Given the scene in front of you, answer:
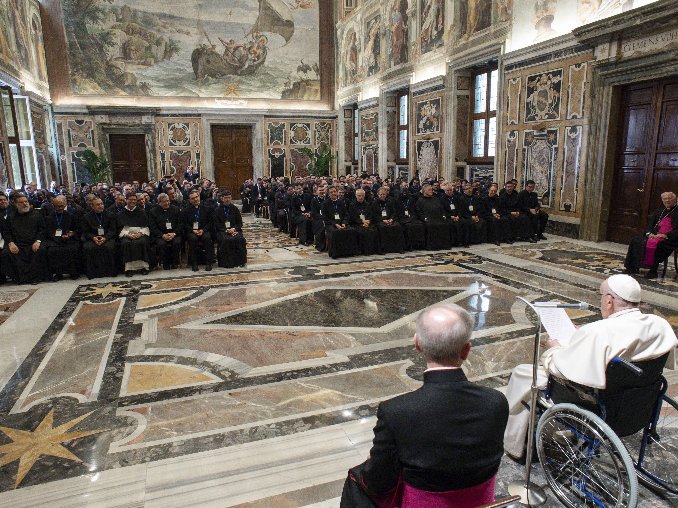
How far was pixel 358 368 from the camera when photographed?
12.9ft

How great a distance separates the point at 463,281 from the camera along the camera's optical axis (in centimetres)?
670

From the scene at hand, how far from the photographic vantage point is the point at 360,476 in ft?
5.23

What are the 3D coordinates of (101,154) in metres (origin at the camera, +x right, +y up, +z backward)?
(-9.84, 4.13, -18.99)

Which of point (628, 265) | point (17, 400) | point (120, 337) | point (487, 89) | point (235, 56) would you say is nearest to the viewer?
point (17, 400)

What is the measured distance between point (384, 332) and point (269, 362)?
130 centimetres

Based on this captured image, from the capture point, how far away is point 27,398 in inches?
143

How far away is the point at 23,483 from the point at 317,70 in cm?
2122

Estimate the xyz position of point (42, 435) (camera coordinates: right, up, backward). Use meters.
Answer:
(-2.00, -1.23, -3.11)

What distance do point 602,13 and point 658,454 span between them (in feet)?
28.6

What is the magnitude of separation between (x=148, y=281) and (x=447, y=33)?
10872 millimetres

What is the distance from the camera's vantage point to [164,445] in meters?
2.93

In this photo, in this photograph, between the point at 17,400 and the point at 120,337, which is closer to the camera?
the point at 17,400

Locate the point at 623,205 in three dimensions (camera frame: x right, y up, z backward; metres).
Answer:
(5.76, 0.98, -8.96)

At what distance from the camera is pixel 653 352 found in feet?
6.58

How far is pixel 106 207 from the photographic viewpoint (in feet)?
30.0

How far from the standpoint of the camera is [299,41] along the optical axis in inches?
821

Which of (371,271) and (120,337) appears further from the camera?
(371,271)

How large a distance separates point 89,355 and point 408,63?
1382 centimetres

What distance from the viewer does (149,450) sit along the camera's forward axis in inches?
114

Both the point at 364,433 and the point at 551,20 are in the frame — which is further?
the point at 551,20

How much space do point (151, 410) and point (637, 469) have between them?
10.3 ft

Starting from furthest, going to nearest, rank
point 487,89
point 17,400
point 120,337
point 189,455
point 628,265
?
point 487,89
point 628,265
point 120,337
point 17,400
point 189,455
